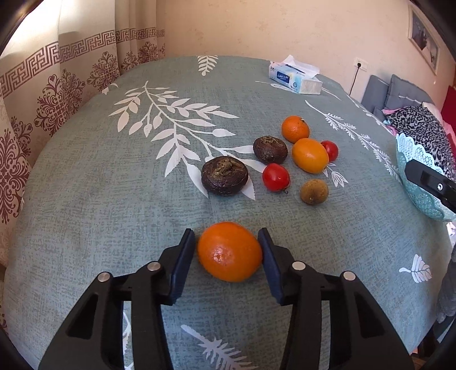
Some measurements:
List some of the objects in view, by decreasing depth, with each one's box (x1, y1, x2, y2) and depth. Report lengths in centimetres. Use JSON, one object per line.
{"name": "tissue pack", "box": [269, 62, 322, 94], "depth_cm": 33.5}
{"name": "red cherry tomato", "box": [321, 141, 339, 162], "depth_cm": 19.2}
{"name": "red cherry tomato", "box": [262, 163, 290, 192], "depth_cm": 15.4}

